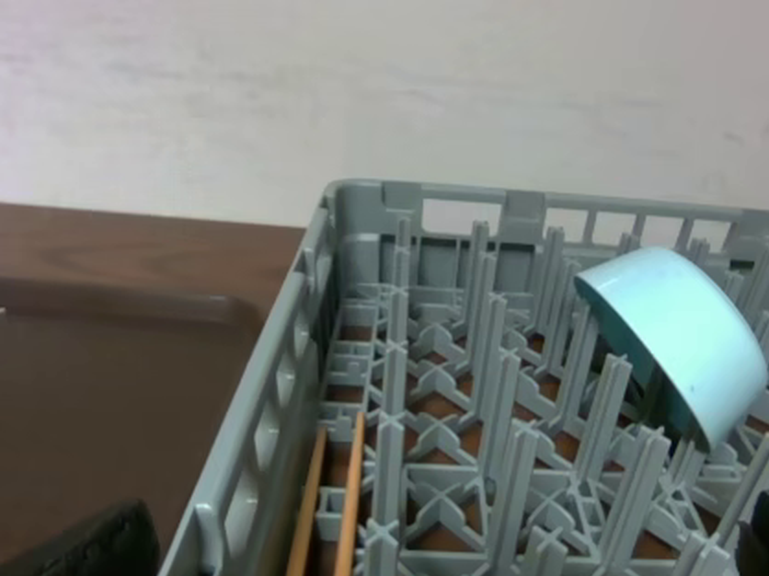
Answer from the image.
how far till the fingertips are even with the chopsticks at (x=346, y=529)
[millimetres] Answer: around 138 millimetres
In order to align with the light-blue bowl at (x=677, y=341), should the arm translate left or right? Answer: right
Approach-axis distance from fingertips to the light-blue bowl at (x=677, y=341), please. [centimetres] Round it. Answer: around 17 centimetres
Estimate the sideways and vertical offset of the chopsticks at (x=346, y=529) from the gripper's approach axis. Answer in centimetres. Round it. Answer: left 4 centimetres; down 13 centimetres
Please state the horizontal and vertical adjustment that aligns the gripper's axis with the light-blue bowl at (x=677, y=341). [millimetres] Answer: right 108 millimetres; down 47 millimetres
